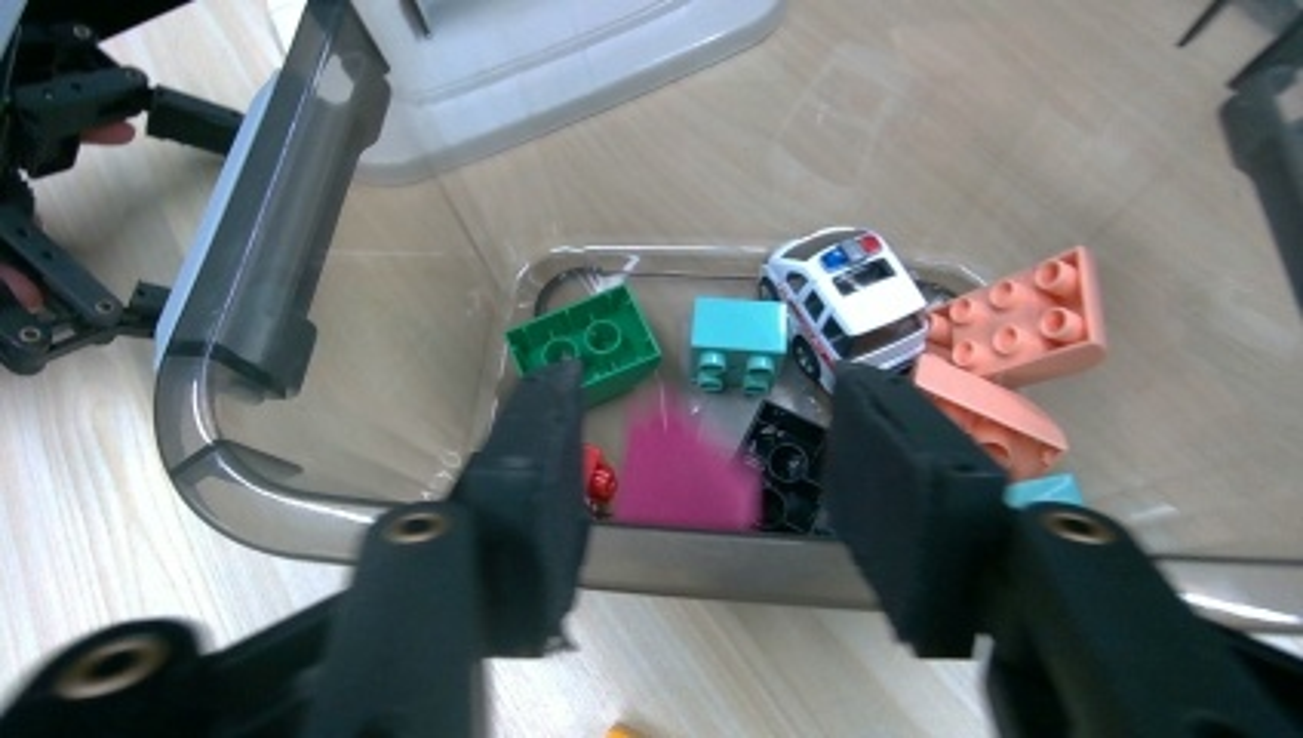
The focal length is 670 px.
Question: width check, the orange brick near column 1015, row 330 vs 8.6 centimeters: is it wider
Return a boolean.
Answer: False

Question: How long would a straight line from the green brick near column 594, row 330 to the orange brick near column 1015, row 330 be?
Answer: Approximately 13.8 centimeters.

